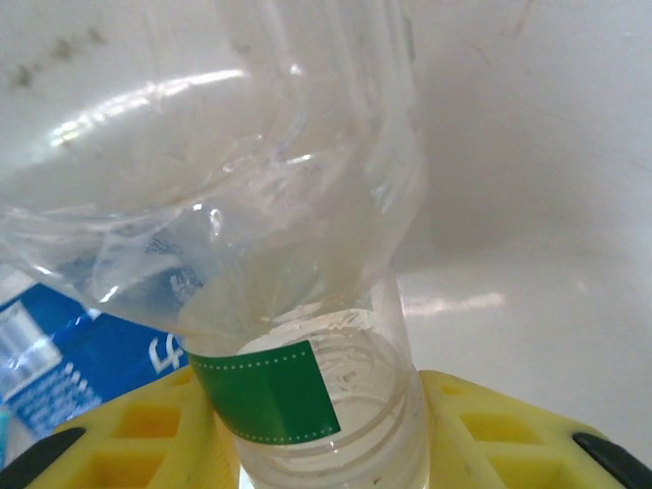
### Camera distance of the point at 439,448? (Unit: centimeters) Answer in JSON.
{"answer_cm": 6.7}

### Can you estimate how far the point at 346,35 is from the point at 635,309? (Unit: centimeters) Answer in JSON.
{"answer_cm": 12.1}

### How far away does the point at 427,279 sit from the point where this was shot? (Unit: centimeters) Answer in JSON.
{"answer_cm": 13.4}

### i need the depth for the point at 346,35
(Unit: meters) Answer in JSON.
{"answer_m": 0.118}

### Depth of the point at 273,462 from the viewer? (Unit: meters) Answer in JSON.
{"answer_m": 0.069}

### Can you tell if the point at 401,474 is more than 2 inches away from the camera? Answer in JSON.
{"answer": true}

